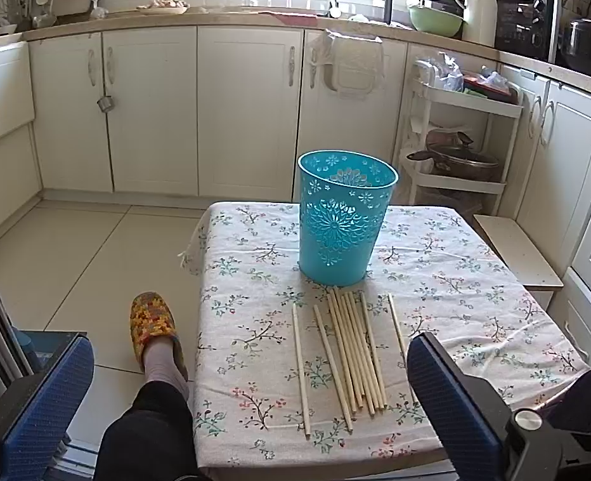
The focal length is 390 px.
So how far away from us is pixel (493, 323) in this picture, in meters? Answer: about 0.489m
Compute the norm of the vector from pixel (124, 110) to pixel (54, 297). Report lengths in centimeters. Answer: about 73.5cm
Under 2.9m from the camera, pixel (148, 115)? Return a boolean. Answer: true
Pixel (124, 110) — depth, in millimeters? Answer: about 1302mm
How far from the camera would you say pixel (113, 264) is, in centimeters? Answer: about 119.4cm
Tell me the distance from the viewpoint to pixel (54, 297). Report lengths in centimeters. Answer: about 101.8cm
